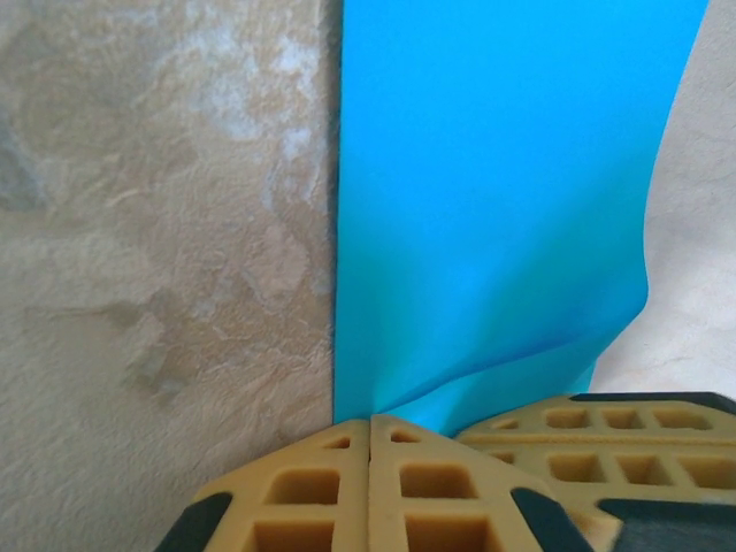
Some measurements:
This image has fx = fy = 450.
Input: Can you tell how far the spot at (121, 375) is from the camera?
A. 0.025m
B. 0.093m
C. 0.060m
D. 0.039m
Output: C. 0.060m
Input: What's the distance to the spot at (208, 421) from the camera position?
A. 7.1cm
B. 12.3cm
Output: A. 7.1cm
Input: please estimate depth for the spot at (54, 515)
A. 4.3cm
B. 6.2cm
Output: B. 6.2cm
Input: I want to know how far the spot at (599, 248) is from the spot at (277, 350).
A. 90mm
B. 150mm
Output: A. 90mm
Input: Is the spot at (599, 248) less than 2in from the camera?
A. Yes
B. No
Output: B. No
